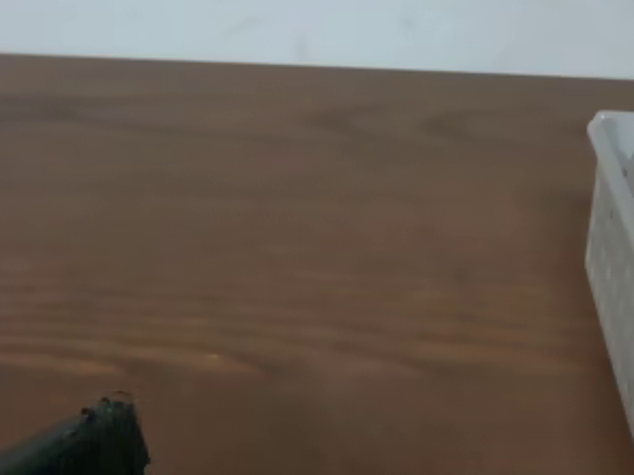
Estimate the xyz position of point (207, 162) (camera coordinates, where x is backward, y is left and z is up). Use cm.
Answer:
(-48.0, 6.9, 5.0)

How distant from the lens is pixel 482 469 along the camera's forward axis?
280 mm

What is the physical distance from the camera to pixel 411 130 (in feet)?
1.671

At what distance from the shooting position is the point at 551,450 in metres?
0.284

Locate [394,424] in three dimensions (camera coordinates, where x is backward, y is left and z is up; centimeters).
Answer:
(-30.1, -3.4, -7.9)

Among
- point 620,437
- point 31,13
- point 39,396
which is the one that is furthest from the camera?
point 31,13

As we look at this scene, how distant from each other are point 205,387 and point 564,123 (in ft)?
1.112

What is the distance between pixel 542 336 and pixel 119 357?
0.650ft

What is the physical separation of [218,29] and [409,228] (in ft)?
0.901

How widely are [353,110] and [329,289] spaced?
206mm

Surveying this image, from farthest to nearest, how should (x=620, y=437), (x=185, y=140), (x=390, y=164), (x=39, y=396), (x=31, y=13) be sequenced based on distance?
(x=31, y=13) → (x=185, y=140) → (x=390, y=164) → (x=39, y=396) → (x=620, y=437)

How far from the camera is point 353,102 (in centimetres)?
55.0

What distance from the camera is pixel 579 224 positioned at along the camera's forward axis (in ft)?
1.339

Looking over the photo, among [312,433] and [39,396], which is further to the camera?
[39,396]

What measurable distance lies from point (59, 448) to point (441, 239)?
13.05 inches

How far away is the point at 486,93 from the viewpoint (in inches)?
21.89

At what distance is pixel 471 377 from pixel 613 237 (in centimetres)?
9.1

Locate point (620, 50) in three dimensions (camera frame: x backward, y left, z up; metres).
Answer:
(-0.552, -0.257, 0.160)

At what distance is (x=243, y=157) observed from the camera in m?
0.484

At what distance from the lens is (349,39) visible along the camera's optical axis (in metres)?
0.577

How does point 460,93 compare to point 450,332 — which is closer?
point 450,332

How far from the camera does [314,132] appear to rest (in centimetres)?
50.9

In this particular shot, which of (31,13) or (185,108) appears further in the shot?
(31,13)
